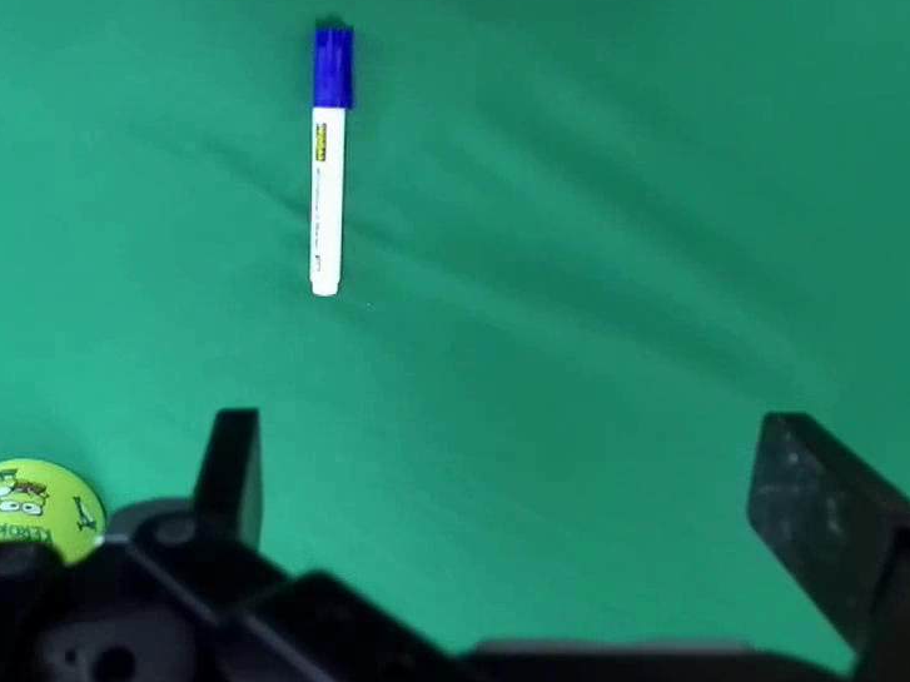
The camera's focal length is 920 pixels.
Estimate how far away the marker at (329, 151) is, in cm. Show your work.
Actual size ≈ 13.6 cm
Endpoints: (325, 296), (334, 22)
Size in pixels = √((334 − 325)² + (296 − 22)²) = 274 px
Depth = focal length × actual size ÷ size in pixels = 920 × 13.6 ÷ 274 = 45.7 cm
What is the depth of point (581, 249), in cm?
49.1
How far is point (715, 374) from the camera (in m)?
0.519
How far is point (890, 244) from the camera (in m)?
0.498
